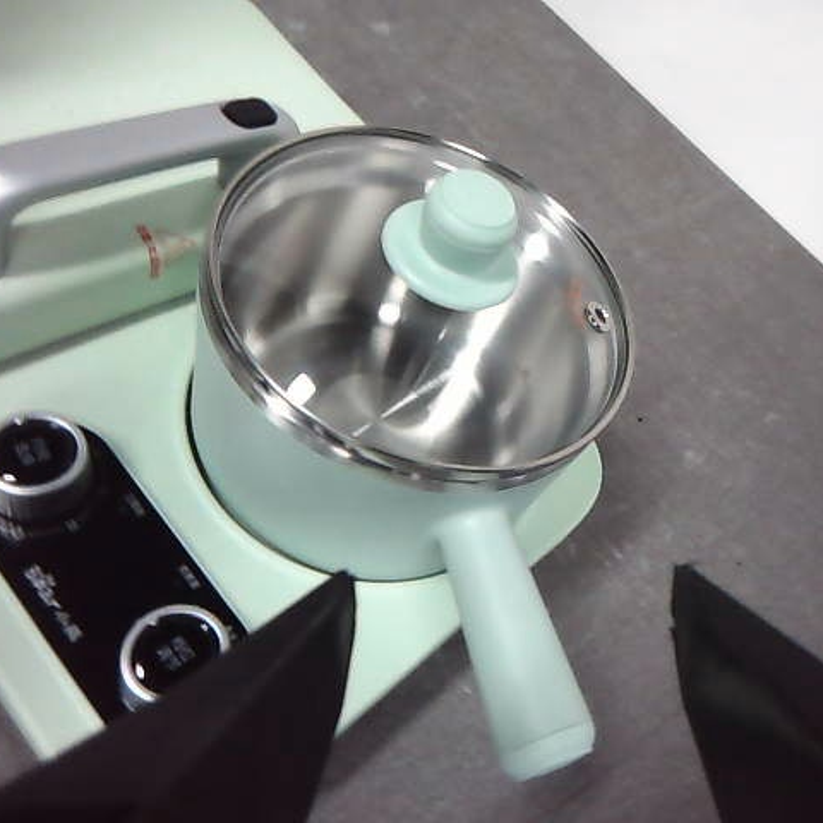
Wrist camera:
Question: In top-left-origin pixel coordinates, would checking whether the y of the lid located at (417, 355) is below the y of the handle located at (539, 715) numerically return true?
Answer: Yes.

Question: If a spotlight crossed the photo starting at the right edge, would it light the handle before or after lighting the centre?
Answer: Before.

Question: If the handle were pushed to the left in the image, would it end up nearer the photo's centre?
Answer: Yes.

